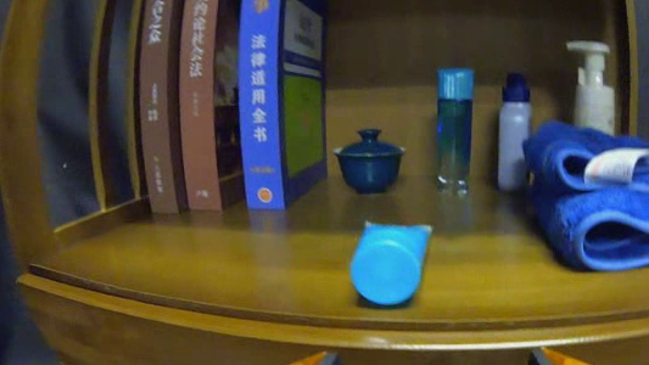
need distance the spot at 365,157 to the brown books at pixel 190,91 About 18.3cm
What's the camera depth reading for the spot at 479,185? About 41.4cm
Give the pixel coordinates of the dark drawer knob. Not in the image
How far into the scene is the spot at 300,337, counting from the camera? About 15.6cm
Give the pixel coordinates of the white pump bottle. 592,88
